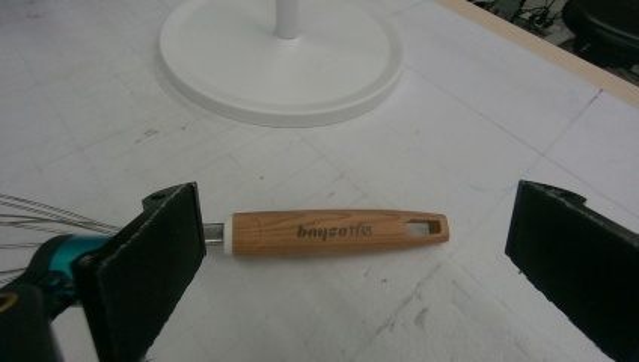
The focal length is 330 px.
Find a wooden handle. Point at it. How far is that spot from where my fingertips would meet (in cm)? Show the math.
Where the fingertips would meet: at (345, 199), depth ≈ 11.2 cm
Wooden handle: at (335, 231), depth ≈ 16.4 cm
Ahead = object depth - fingertip depth = 16.4 - 11.2 = 5.2 cm
Right of the fingertips ≈ -0.1 cm
Down from the fingertips ≈ 1.9 cm
Distance = √(ahead² + right² + down²) = √(5.2² + (-0.1)² + 1.9²) = 5.5 cm
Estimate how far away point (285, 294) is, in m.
0.16
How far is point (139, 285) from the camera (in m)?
0.06
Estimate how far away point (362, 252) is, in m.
0.18
